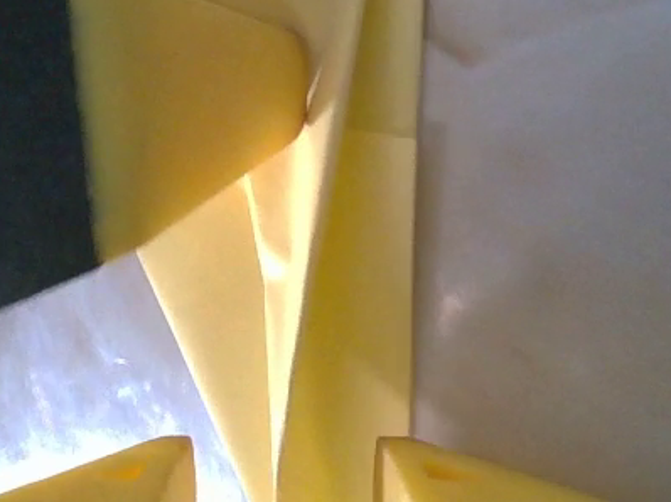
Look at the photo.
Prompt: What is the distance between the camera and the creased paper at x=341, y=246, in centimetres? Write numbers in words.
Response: eleven centimetres

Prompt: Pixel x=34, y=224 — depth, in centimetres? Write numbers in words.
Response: seven centimetres

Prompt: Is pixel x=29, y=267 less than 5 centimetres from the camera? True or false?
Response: false

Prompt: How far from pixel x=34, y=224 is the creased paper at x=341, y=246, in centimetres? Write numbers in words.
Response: five centimetres

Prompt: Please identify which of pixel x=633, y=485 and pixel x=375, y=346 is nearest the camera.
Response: pixel x=633, y=485

